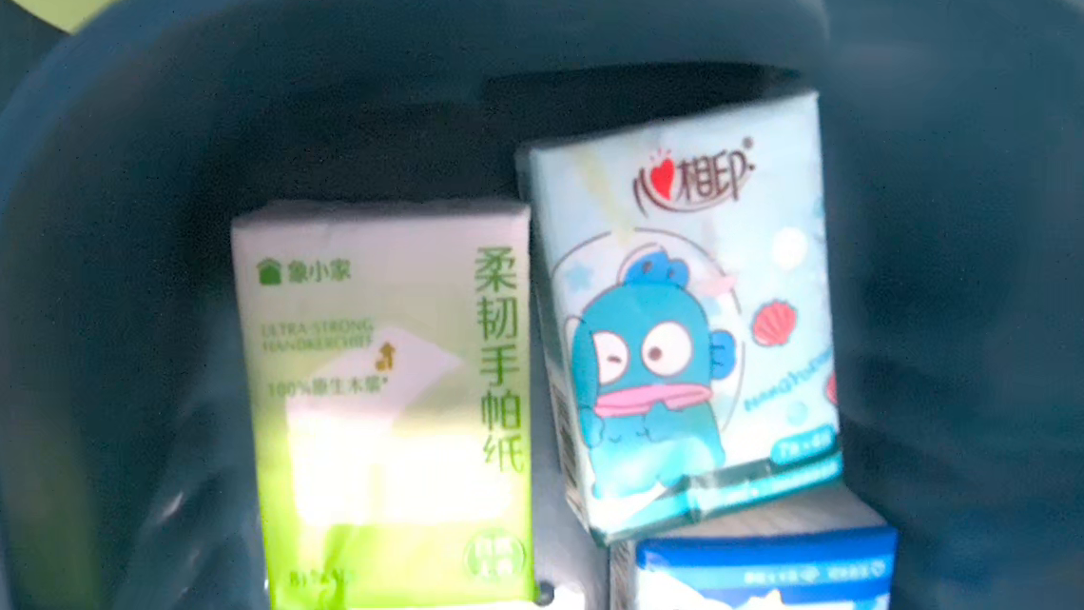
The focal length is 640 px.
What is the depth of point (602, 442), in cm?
11.8
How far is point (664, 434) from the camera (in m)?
0.118
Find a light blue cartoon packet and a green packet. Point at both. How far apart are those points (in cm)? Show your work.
Light blue cartoon packet: at (678, 211), depth ≈ 11.3 cm
Green packet: at (380, 295), depth ≈ 11.5 cm
Difference across the image ≈ 5.5 cm
Depth difference = 11.5 − 11.3 = 0.2 cm
Distance = √(difference across the image² + depth difference²) = √(5.5² + 0.2²) = 5.5 cm
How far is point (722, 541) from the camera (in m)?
0.126
